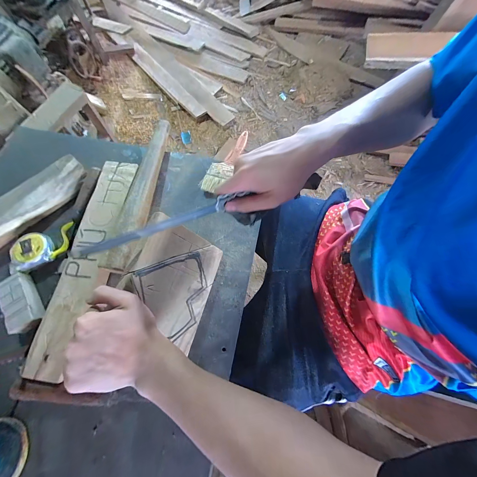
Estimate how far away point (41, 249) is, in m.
0.401
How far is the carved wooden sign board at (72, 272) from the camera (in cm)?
39.0
